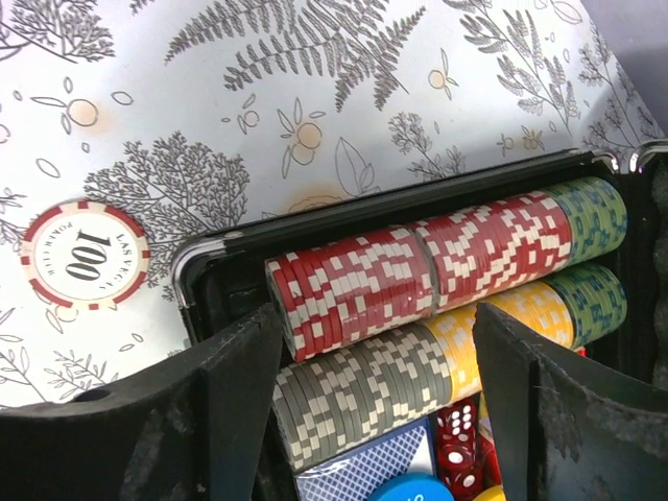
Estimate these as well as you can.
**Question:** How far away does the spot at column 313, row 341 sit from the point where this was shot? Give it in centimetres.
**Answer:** 15.8 cm.

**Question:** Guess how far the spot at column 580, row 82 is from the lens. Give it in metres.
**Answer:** 0.233 m.

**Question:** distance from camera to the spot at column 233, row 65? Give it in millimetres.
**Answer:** 178 mm.

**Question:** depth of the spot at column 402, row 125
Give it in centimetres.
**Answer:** 20.5 cm.

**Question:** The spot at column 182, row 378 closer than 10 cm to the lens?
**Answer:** Yes.

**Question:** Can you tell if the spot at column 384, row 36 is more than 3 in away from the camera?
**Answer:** Yes.

